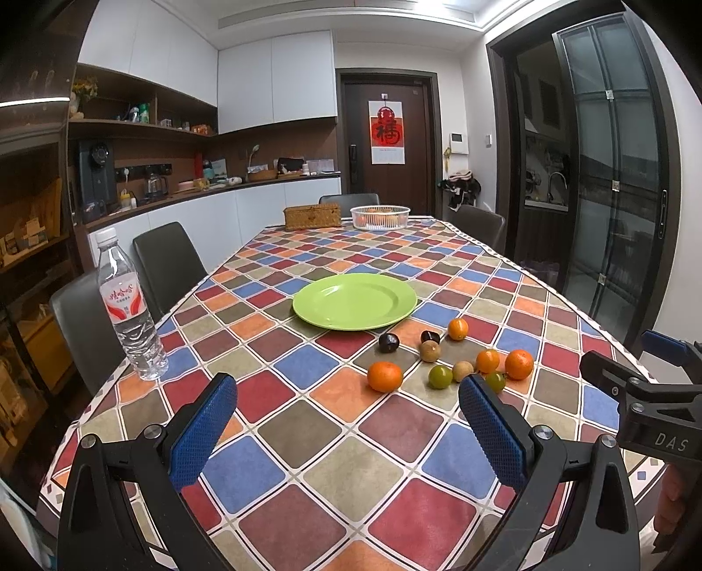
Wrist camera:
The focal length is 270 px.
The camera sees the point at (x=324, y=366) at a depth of 34 centimeters.
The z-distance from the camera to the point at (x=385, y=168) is 242 centimeters.
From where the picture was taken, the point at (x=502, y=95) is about 139 centimeters away.
